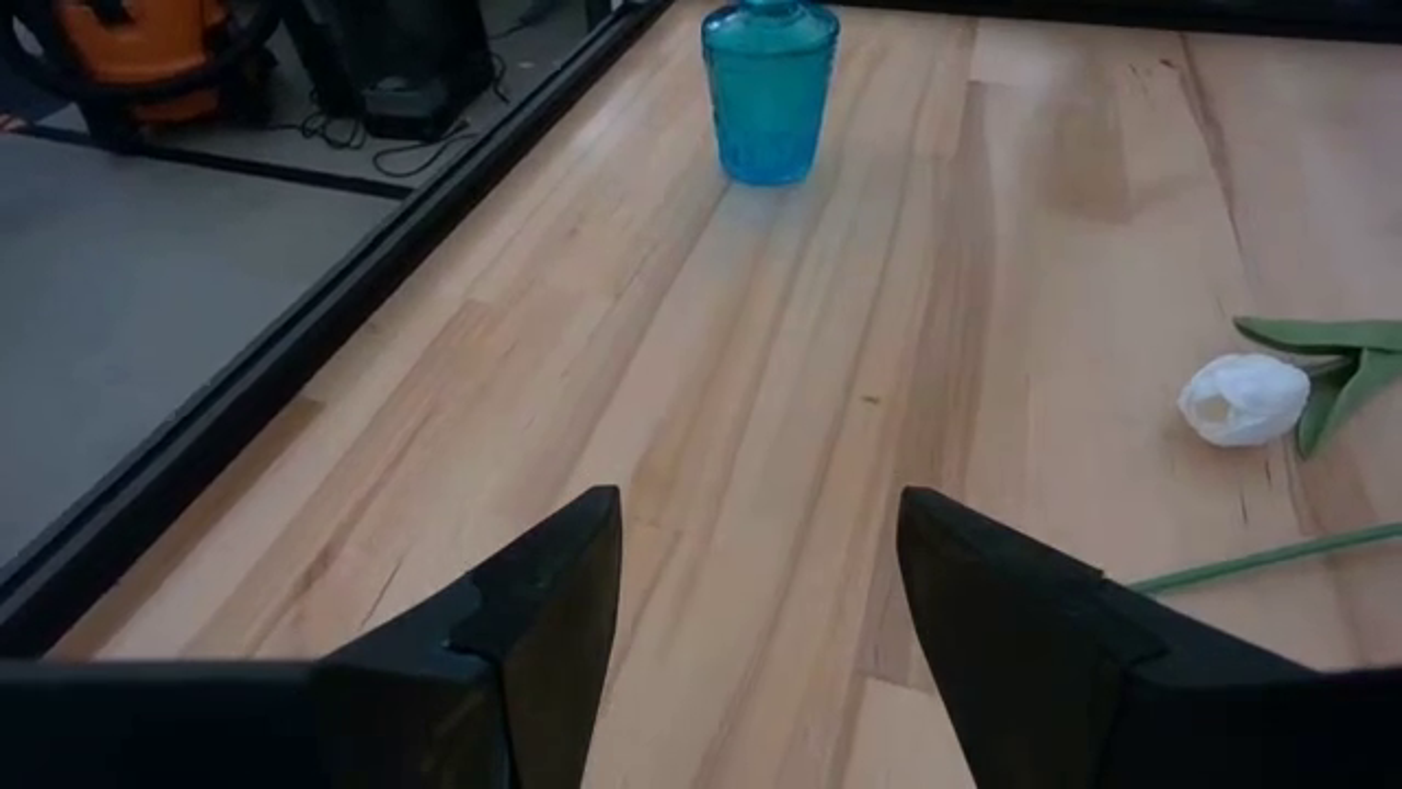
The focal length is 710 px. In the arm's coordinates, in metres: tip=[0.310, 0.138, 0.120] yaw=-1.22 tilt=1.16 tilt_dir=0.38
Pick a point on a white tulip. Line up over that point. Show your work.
White tulip: at (1243, 395)
Spot straight below the gripper: below the picture
Offset right in the picture ~ 0.168 m
Offset up in the picture ~ 0.110 m
Picture right, in the arm's axes = (cos(yaw), sin(yaw)) = (cos(-1.22), sin(-1.22)) = (0.344, -0.939)
Picture up, in the arm's axes = (-sin(yaw), cos(yaw)) = (0.939, 0.344)
Move = offset right * picture right + offset up * picture up = 0.168 * (0.344, -0.939) + 0.110 * (0.939, 0.344) = (0.161, -0.120) m
New position = tip + move = (0.310, 0.138) + (0.161, -0.120) = (0.471, 0.018) m
Distance to move = sqrt(0.161**2 + (-0.120)**2) = 0.201 m
Lined up before moving (within 0.02 m)? 0.201 >= 0.02, so no
